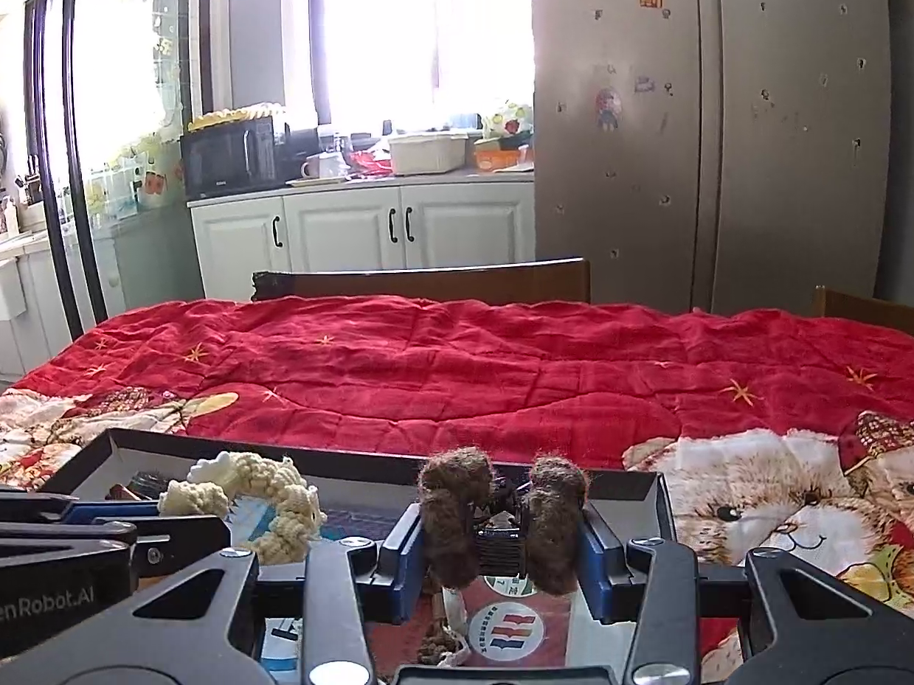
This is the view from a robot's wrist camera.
Out of the microwave at pixel (233, 157) and the brown fuzzy clip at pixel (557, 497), the wider one in real life is the microwave.
If the robot picked up the microwave at pixel (233, 157), it would carry it to the brown fuzzy clip by moving it to the right in the frame.
Pushing the microwave at pixel (233, 157) to the brown fuzzy clip moves it, in depth from the camera, closer
For the brown fuzzy clip versus the microwave at pixel (233, 157) in the camera frame, the vertical direction is down.
